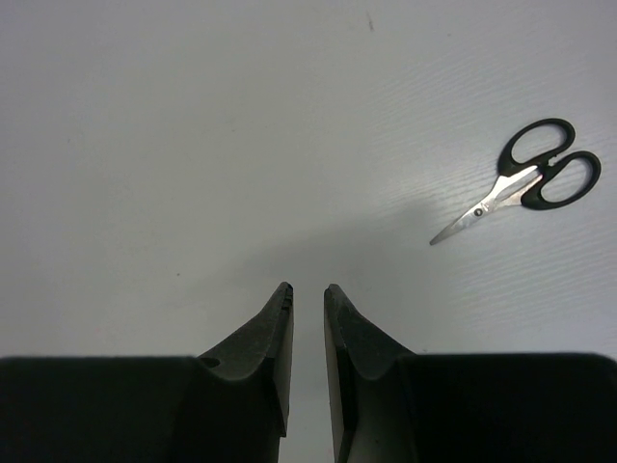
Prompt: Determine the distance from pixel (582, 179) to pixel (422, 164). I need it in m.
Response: They're about 0.103 meters apart.

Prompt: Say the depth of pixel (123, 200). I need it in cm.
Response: Its depth is about 34.1 centimeters.

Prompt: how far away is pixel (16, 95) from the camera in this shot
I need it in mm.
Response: It's about 371 millimeters away.

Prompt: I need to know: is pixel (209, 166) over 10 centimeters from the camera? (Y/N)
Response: Y

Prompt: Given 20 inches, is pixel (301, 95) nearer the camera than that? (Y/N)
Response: Y

